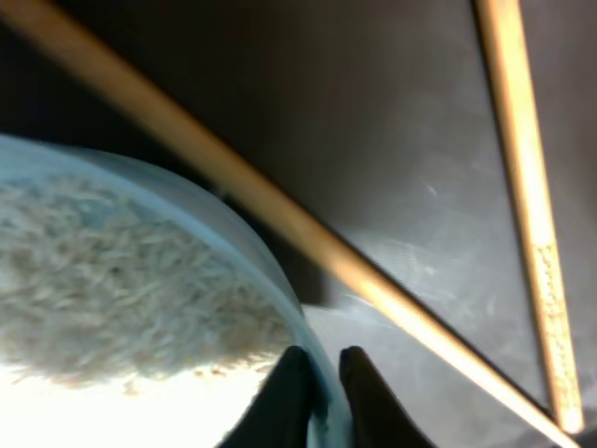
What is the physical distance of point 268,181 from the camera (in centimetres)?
9.8

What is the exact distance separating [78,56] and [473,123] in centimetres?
8.9

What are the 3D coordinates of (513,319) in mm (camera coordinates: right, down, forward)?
(64, 28, 117)

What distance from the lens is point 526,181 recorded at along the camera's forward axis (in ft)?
0.323

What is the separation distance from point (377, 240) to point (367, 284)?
12mm

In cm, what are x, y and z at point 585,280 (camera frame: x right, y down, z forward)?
(8.5, 1.7, 11.4)

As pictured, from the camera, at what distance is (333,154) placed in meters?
0.097

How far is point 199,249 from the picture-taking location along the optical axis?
96mm

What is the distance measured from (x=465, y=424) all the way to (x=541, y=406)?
0.027 metres

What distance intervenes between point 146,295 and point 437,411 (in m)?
0.097

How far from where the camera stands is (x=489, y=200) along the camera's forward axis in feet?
0.338

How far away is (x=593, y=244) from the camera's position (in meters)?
0.109

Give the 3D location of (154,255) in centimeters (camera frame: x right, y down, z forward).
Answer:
(-3.4, 0.7, 9.7)

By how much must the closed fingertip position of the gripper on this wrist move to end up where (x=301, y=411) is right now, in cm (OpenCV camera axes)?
(-0.4, -0.1, -2.4)

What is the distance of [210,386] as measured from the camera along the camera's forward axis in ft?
0.359

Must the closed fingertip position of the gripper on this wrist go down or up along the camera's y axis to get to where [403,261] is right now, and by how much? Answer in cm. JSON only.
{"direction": "up", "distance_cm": 2.4}

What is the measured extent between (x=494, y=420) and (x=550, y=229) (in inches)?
2.74

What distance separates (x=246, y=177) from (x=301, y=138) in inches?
0.62

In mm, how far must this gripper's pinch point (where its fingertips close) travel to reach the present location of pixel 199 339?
31

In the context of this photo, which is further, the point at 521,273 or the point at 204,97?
the point at 521,273

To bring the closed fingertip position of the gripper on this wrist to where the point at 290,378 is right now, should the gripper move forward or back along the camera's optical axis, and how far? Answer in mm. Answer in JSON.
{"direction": "back", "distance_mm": 21}

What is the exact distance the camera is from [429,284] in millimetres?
111

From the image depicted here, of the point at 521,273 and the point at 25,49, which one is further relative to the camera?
the point at 521,273

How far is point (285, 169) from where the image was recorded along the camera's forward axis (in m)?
0.098

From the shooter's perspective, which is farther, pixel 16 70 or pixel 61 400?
pixel 61 400
